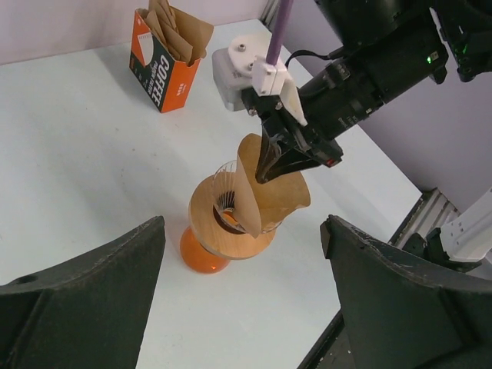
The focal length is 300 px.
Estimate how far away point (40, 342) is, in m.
0.063
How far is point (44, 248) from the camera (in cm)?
41.0
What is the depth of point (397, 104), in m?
0.820
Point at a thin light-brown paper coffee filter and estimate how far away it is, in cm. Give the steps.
Pixel: (274, 200)
Edge pixels: (239, 146), (282, 220)
Span in the image = √((282 − 239)² + (220 − 146)²) = 86 px
Actual span ≈ 9.8 cm
Depth = focal length × actual span ÷ span in the image = 300 × 9.8 ÷ 86 = 34.2 cm
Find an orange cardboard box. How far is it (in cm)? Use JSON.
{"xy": [166, 78], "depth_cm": 53.7}
